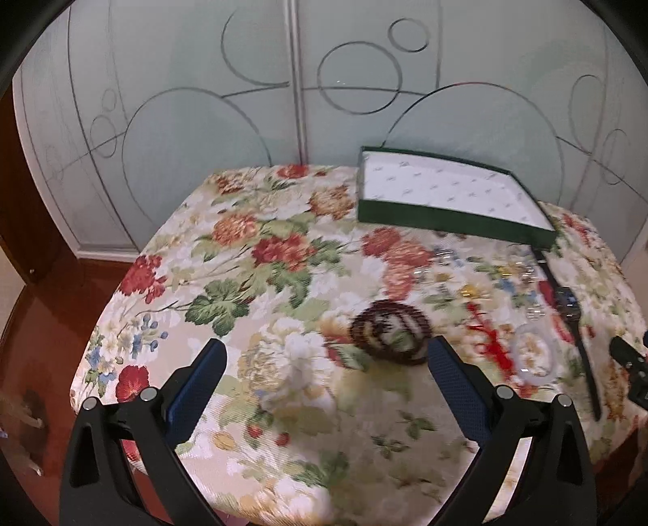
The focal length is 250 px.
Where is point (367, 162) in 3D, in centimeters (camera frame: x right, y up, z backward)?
(7.7, 20.7, -43.4)

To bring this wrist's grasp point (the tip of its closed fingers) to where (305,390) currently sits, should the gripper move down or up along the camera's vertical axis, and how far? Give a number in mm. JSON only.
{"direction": "down", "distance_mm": 55}

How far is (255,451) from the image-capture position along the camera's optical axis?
0.139 metres

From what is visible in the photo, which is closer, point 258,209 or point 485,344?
point 485,344

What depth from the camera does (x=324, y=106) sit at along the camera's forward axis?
38.3cm

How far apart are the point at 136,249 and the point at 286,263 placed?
0.874 m

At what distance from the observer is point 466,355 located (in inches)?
7.23

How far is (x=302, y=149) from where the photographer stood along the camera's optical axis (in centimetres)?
45.4

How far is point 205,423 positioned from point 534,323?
33.0cm

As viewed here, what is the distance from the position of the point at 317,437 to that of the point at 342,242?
205 mm

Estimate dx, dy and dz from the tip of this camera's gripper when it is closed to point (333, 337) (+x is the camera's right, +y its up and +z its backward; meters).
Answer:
(0.005, -0.021, -0.074)

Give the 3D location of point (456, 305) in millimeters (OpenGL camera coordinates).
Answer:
(128, -33, -220)

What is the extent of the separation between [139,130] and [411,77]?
0.633m

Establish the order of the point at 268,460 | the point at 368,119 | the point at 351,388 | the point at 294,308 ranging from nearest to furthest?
the point at 268,460 < the point at 351,388 < the point at 294,308 < the point at 368,119

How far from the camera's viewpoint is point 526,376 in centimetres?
15.8

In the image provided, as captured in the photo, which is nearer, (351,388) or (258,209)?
(351,388)

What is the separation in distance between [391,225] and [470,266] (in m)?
0.112

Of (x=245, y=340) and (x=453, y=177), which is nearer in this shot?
(x=245, y=340)

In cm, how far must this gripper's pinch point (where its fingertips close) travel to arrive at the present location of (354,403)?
7.5

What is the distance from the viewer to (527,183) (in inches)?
15.91

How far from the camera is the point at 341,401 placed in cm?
16.7

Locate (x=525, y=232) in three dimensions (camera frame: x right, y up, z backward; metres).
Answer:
(0.279, 0.056, -0.264)

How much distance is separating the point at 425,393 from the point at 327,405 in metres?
0.077

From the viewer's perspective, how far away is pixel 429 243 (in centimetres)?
28.1

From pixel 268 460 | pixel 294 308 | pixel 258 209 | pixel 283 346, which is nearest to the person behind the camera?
pixel 268 460

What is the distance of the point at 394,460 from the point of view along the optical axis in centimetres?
13.3

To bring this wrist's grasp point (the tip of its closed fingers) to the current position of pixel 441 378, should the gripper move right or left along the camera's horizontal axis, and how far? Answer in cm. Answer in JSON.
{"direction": "right", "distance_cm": 5.1}
